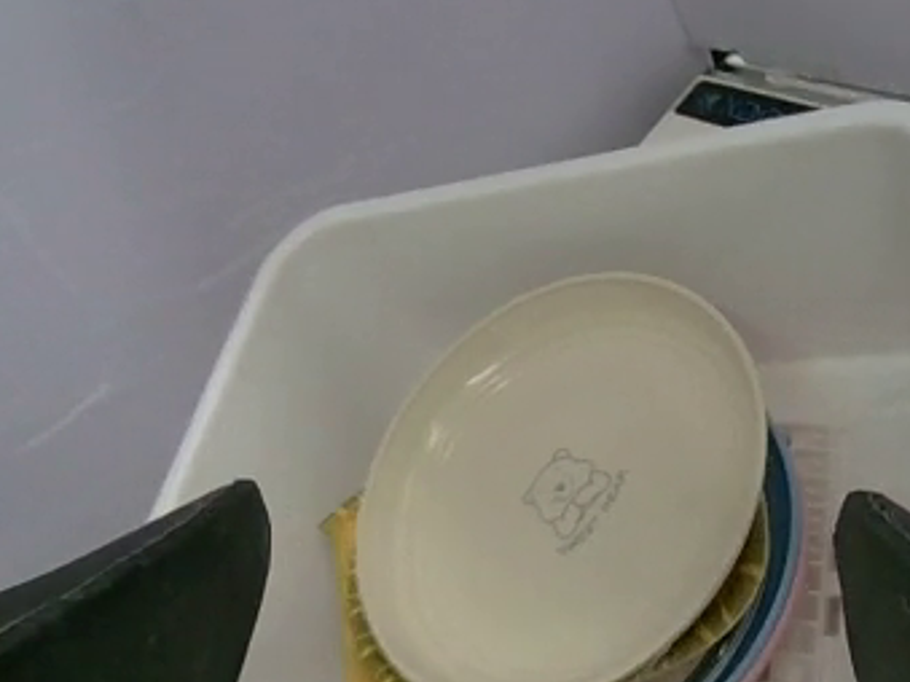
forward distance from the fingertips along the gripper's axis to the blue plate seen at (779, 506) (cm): 16.5
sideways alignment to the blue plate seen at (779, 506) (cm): 8.4 to the right
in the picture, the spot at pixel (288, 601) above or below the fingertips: below
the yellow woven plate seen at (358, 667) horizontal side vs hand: left
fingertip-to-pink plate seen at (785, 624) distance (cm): 30.1
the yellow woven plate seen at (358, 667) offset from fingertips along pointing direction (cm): 14.1
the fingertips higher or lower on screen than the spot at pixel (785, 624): higher
